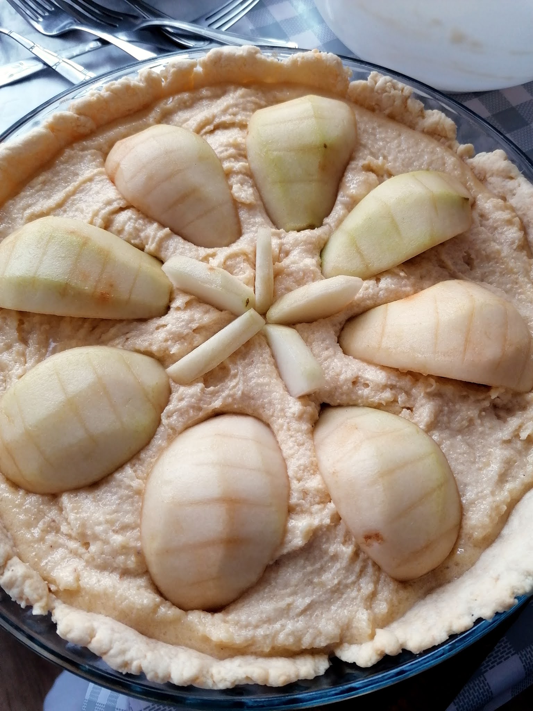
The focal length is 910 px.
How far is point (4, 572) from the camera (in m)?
0.350
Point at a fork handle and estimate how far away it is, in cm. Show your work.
Pixel: (212, 33)
Endpoints: (138, 22), (296, 46)
Apparent size = sqrt((296 - 138)^2 + (46 - 22)^2) = 160 px
Real size ≈ 9.1 cm
Depth = focal length * real size / apparent size = 910 * 9.1 / 160 = 51.8 cm
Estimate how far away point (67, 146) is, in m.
0.431
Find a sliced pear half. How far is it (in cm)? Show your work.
Pixel: (301, 157)
Endpoints: (286, 229), (312, 94)
Apparent size = sqrt((312 - 286)^2 + (229 - 94)^2) = 137 px
Real size ≈ 6.3 cm
Depth = focal length * real size / apparent size = 910 * 6.3 / 137 = 41.8 cm
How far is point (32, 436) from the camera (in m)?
0.361
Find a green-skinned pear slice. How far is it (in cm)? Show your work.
Pixel: (214, 511)
Endpoints: (183, 609), (244, 416)
Apparent size = sqrt((244 - 183)^2 + (609 - 416)^2) = 202 px
Real size ≈ 7.9 cm
Depth = focal length * real size / apparent size = 910 * 7.9 / 202 = 35.6 cm
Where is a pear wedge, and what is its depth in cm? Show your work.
Pixel: (397, 223)
Endpoints: (322, 264), (464, 187)
Apparent size = sqrt((464 - 322)^2 + (264 - 187)^2) = 162 px
Real size ≈ 7.2 cm
Depth = focal length * real size / apparent size = 910 * 7.2 / 162 = 40.4 cm
